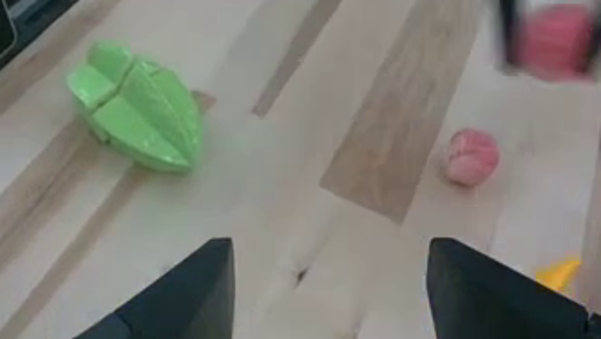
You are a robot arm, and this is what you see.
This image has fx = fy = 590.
Q: Find which of the point at (315, 38) and the point at (6, 73) lies farther from the camera.
A: Probably the point at (315, 38).
Q: Range to the point at (500, 267), in mm? A rough figure will do.
A: 93 millimeters, roughly.
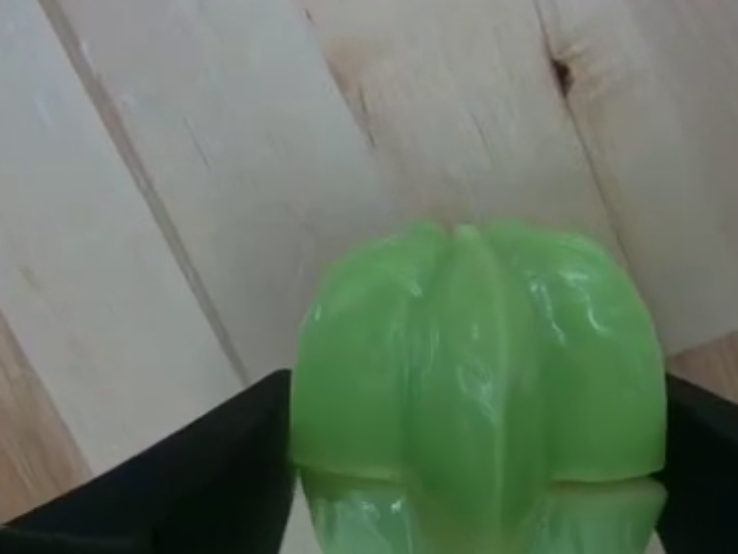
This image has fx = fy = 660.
Q: Range to the point at (704, 364), in mm? A rough figure will do.
A: 107 millimeters, roughly.
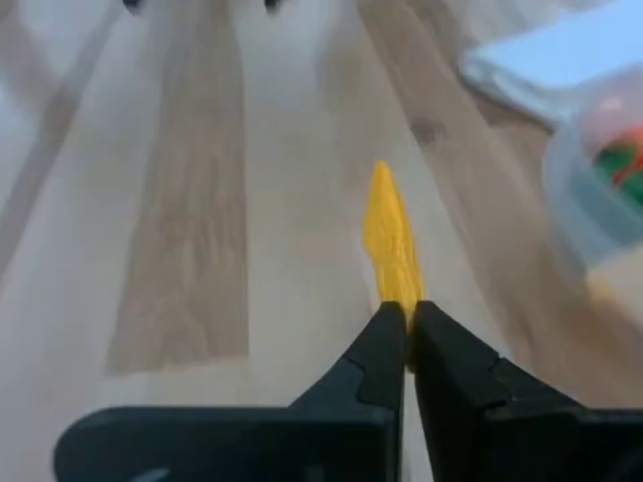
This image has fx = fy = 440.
Q: Range to the point at (614, 58), in mm? A rough figure will do.
A: 264 millimeters, roughly.
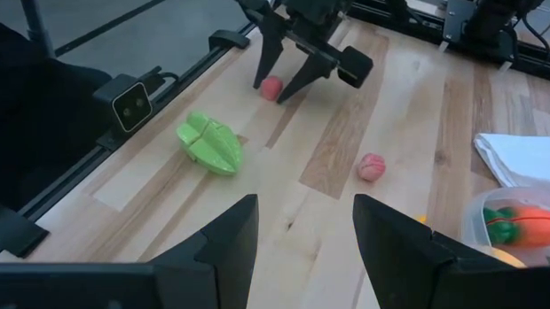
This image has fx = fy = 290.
Q: Range to the point at (54, 223), in mm? A rough figure will do.
A: 248 millimeters, roughly.
